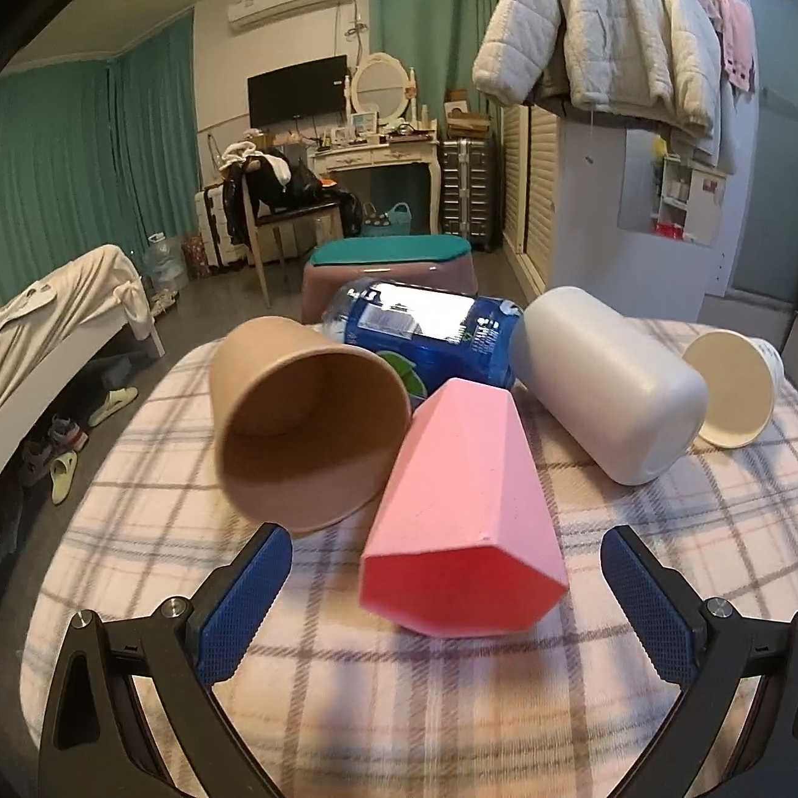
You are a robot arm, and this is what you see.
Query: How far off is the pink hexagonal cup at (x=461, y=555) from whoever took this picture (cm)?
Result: About 9.2 centimeters.
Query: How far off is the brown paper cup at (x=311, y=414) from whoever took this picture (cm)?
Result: About 22.2 centimeters.
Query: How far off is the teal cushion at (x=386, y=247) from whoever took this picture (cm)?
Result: About 66.6 centimeters.
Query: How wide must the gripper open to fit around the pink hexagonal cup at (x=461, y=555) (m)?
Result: It measures about 0.056 meters.
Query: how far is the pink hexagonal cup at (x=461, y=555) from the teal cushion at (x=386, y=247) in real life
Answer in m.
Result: Roughly 0.691 meters in a straight line.
